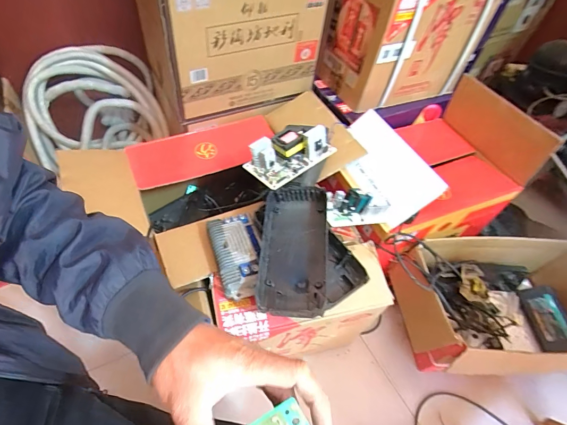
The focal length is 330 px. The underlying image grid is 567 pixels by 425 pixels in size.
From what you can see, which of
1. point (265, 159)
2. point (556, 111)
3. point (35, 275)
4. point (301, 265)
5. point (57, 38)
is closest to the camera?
point (35, 275)

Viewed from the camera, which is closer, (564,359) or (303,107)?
(564,359)

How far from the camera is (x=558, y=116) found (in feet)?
3.650

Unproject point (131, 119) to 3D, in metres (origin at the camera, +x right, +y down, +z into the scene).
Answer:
(-0.537, -0.328, 1.124)

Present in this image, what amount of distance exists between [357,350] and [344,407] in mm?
128

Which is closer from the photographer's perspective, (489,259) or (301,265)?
(301,265)

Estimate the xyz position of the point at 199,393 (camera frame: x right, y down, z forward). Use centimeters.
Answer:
(-6.4, 13.6, 24.4)

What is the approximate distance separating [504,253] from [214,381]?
85.2 cm

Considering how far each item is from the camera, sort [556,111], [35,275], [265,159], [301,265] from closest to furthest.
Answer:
[35,275] → [301,265] → [265,159] → [556,111]

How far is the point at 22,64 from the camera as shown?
0.876 meters

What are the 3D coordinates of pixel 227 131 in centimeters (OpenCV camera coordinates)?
(-15.0, -21.2, 86.0)

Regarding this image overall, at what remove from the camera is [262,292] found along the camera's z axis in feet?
1.743

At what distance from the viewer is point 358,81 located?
834 millimetres

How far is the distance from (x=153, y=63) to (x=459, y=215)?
2.856 ft

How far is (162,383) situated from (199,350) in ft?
0.117

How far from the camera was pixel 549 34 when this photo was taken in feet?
4.701

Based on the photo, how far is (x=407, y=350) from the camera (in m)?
0.892

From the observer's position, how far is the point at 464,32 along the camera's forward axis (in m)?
0.824

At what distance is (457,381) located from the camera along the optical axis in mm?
811

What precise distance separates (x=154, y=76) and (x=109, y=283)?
0.814 meters

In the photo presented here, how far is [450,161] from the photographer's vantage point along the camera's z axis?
34.80 inches

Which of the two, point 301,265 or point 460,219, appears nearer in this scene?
point 301,265

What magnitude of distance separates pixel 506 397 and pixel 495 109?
0.631 meters
